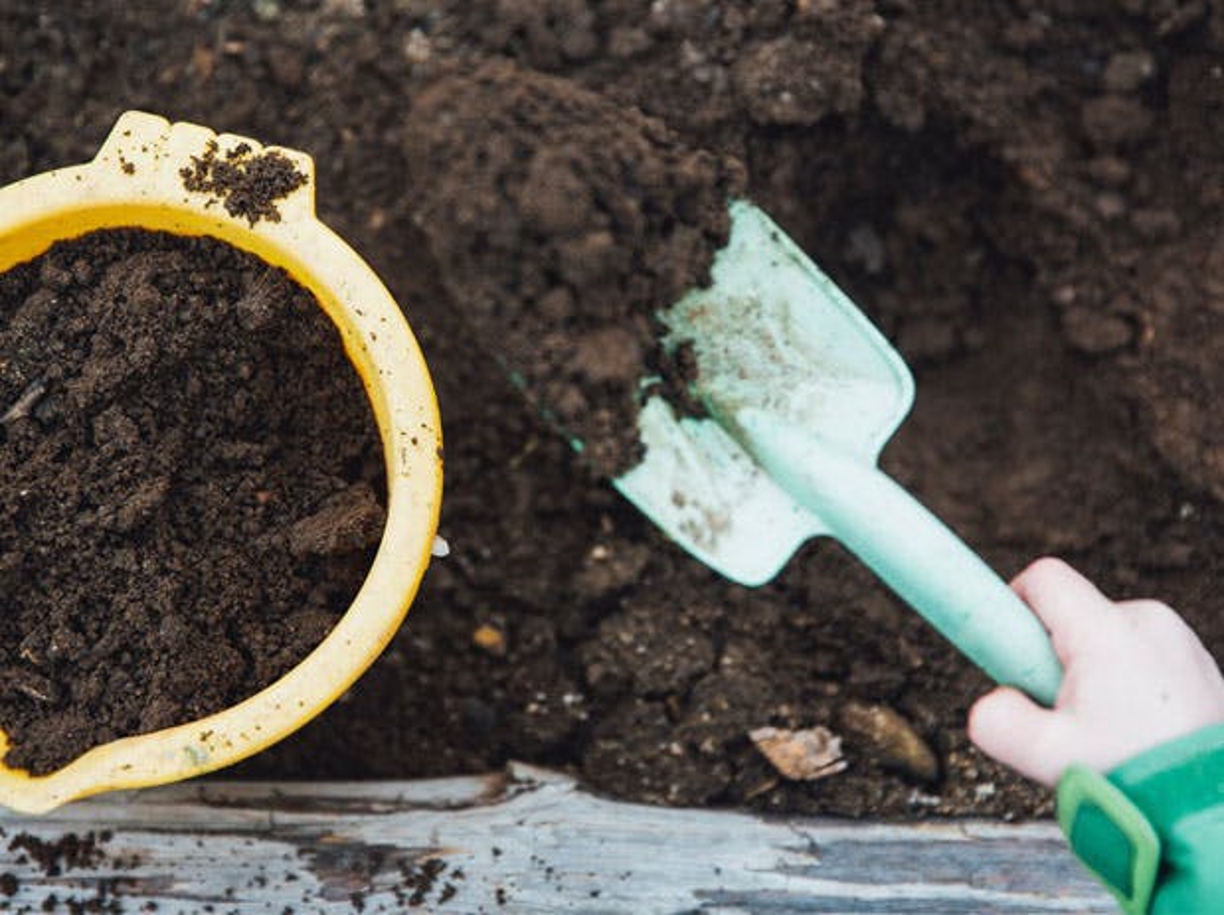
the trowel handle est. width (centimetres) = 2.1
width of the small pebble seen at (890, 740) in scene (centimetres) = 1.4
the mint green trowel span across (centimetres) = 7.6
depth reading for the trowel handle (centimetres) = 47.8
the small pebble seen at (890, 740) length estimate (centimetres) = 3.2
